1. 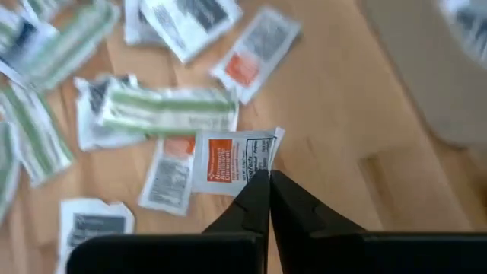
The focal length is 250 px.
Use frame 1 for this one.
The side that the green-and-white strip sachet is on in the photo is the left.
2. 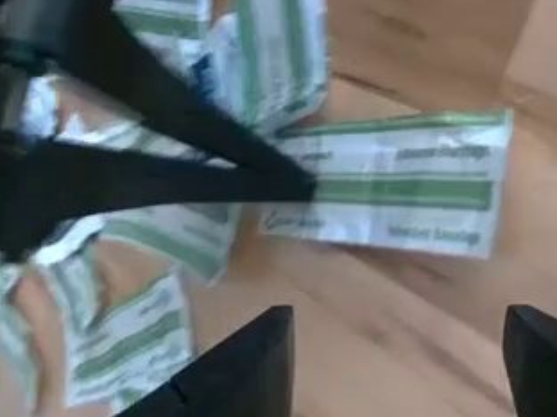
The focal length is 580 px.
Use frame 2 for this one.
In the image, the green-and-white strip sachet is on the right.
